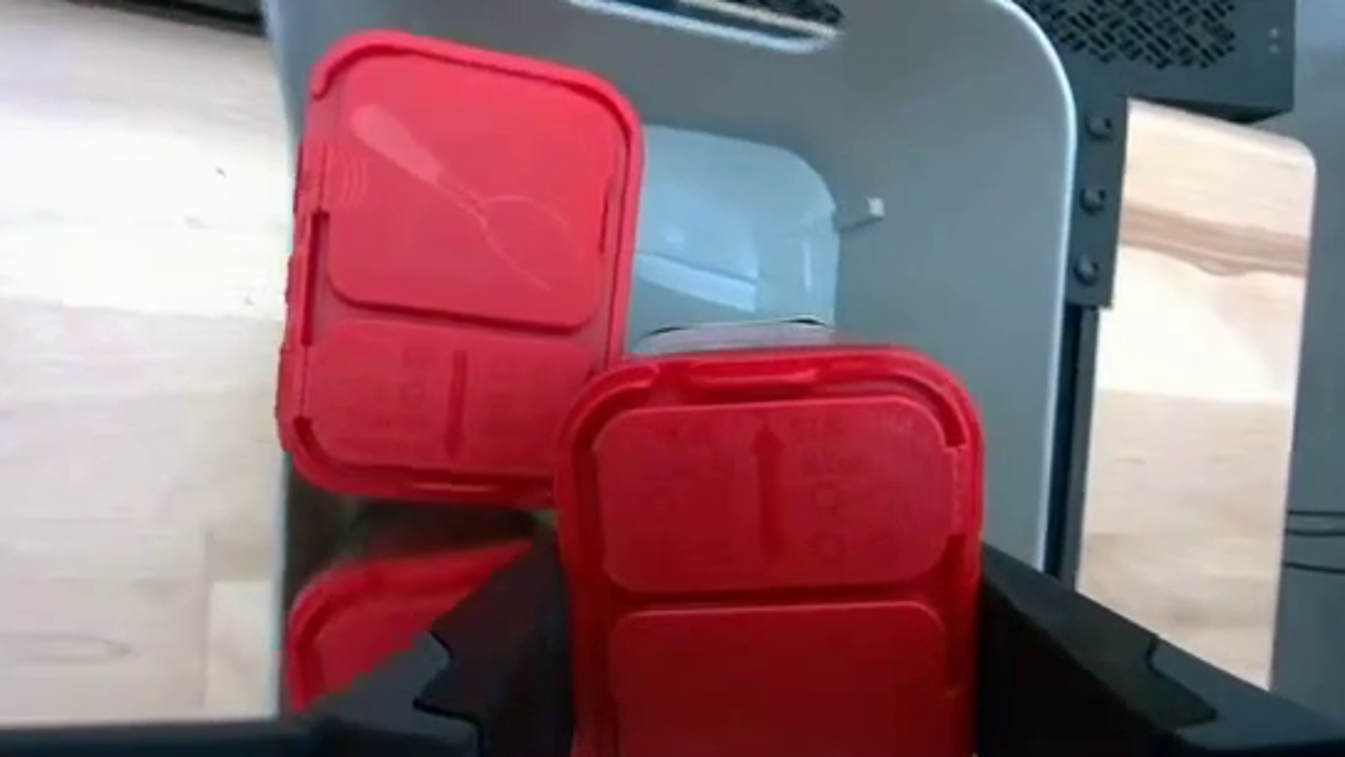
The width of the red cube-shaped tin @ x=472, y=150 is 4cm.
The scene depth at the red cube-shaped tin @ x=472, y=150 is 11cm.
